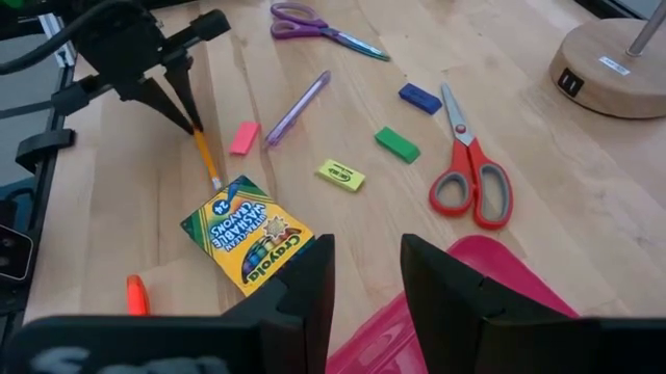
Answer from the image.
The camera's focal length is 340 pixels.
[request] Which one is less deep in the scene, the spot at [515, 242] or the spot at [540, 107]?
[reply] It looks like the spot at [515, 242] is nearer.
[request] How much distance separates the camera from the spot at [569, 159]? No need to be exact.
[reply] Maybe 337mm.
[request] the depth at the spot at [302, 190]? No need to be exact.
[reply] Looks like 333mm.
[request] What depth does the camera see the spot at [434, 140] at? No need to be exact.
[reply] About 360mm from the camera.
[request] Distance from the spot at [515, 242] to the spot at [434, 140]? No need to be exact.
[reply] About 130mm apart.
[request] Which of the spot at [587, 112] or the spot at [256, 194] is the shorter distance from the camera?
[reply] That would be the spot at [256, 194].
